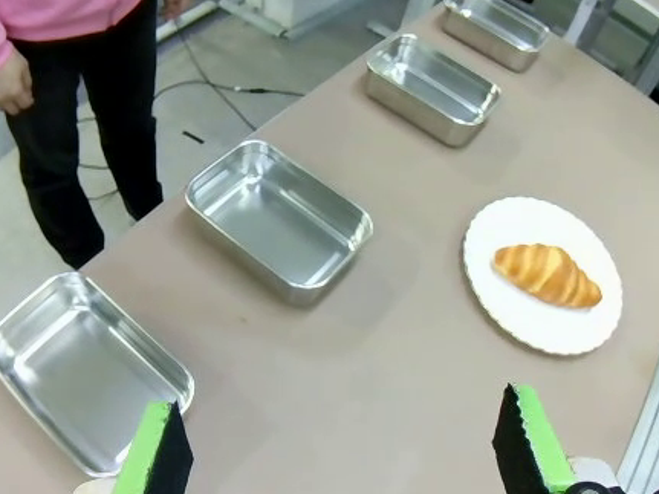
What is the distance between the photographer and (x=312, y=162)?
0.699 m

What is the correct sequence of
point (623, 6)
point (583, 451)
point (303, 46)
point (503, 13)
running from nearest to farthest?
point (583, 451) → point (503, 13) → point (303, 46) → point (623, 6)

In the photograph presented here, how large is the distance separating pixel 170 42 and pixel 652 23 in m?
2.954

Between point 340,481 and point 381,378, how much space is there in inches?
4.54

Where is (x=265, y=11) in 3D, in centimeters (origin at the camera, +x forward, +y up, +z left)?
(223.8, 101.8, 26.7)

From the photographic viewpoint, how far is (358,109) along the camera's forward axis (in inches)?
30.31

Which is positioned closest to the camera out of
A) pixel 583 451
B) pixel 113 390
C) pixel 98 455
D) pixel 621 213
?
pixel 98 455

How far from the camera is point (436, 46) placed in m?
0.898

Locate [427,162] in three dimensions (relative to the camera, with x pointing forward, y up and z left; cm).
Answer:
(73.8, 11.4, -13.3)

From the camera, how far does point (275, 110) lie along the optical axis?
201.2 cm

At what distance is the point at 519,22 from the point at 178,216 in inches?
28.76

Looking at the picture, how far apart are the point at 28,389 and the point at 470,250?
20.13 inches

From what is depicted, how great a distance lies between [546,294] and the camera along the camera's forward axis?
2.034 ft

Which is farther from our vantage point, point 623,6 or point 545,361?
point 623,6

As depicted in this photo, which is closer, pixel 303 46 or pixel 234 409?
pixel 234 409

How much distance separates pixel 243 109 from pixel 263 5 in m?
0.580

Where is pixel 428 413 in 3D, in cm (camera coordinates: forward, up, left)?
(54.2, -16.9, -10.2)

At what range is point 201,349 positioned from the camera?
53.5 cm

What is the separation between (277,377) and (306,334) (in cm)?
5.7

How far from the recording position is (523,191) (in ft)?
2.436

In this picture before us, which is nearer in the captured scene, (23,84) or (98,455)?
(98,455)

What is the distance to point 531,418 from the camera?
11.9 centimetres

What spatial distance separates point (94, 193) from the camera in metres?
1.672
